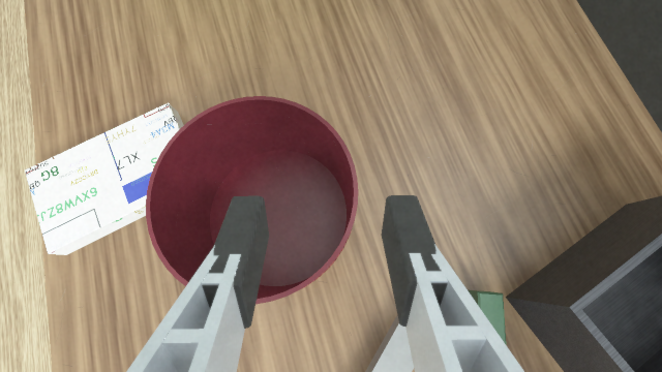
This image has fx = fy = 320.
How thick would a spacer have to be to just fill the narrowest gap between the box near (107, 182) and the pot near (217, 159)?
approximately 9 mm

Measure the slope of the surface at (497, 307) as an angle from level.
approximately 1 deg

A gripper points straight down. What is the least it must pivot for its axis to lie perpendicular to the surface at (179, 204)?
approximately 88 deg

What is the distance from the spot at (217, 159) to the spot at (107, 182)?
approximately 109 mm

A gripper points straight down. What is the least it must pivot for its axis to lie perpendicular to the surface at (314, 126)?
approximately 89 deg

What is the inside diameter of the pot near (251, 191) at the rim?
approximately 134 mm

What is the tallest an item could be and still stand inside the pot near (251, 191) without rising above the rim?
approximately 88 mm

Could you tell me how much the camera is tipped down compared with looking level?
approximately 75 deg

